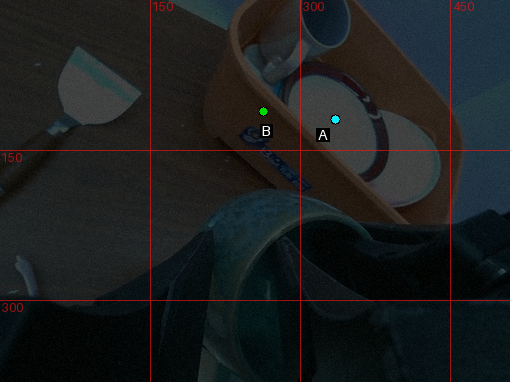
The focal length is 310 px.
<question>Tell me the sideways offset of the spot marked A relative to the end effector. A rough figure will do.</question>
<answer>0.13 meters to the right.</answer>
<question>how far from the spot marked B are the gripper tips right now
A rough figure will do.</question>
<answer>0.24 meters.</answer>
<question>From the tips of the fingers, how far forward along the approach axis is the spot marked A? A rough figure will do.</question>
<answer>0.32 meters.</answer>
